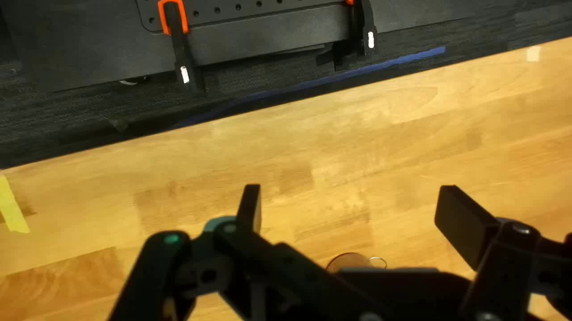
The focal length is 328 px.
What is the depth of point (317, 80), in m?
1.34
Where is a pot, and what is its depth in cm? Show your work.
Position in the image: (350, 260)
Opposite edges: (328, 264), (382, 259)
Apparent size = √((382 − 328)² + (264 − 259)²) = 54 px
Real size ≈ 9.6 cm
Distance = focal length × real size / apparent size = 328 × 9.6 / 54 = 58.3 cm
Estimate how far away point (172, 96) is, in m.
1.26
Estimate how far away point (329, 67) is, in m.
1.34
